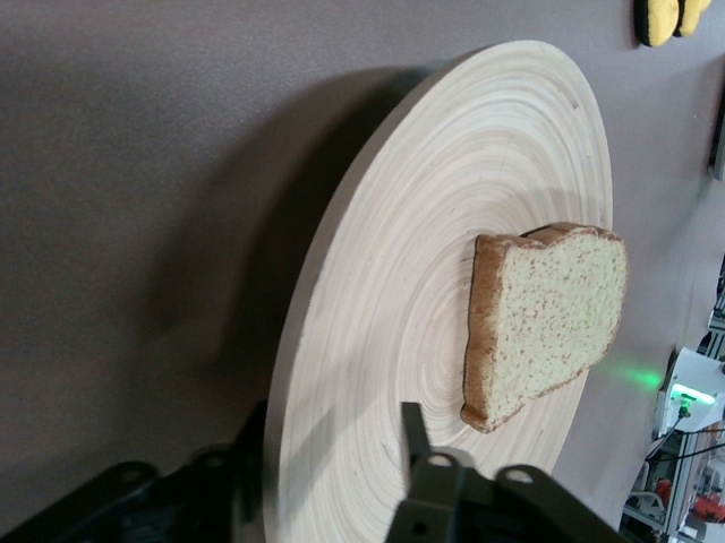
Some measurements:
> need distance the spot at pixel [194, 46] to the spot at pixel [580, 301]
Answer in cm.
26.1 centimetres
> Tell which is farther away: the spot at pixel [664, 118] or the spot at pixel [305, 329].
The spot at pixel [664, 118]
> How far back from the lens is the spot at pixel [210, 416], in cm?
15.9 centimetres
> What is the depth value of the spot at pixel [580, 301], in cm?
28.6 centimetres
> The spot at pixel [485, 52] vs the spot at pixel [194, 46], which is nearer the lens?
The spot at pixel [194, 46]
> Give the depth of the spot at pixel [214, 89] relative to the camera. Answer in cm.
13.7 centimetres
